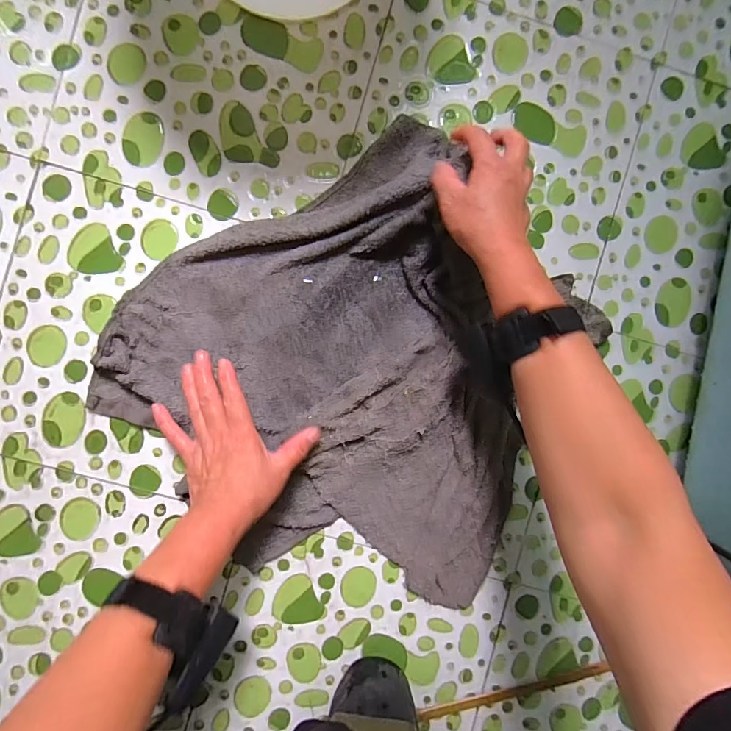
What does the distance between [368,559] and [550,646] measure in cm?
22.7

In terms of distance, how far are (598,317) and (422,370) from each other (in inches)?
7.70

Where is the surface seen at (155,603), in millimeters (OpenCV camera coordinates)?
(-143, 162, 289)

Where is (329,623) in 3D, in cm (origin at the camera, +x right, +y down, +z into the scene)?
(-3.8, 27.6, 45.5)

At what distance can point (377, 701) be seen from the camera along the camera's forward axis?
415mm

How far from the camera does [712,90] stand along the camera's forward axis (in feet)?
1.553

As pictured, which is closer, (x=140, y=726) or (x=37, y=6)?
(x=140, y=726)

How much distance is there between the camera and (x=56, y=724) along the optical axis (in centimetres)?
22.3

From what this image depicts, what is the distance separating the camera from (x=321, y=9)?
450mm

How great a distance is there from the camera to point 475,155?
364 millimetres

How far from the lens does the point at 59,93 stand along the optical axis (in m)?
0.434

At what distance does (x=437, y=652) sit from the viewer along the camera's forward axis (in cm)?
46.6

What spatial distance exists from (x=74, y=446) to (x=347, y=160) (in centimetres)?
41.2

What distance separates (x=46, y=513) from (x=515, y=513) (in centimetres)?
49.3

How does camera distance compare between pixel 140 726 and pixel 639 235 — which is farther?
pixel 639 235

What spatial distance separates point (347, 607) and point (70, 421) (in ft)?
1.146

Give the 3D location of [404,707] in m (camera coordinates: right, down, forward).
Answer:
(0.039, 0.341, 0.425)

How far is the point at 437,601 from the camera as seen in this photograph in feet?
1.494

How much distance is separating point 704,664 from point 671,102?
0.540 m

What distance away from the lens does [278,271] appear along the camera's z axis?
0.447 metres

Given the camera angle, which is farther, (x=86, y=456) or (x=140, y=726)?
(x=86, y=456)
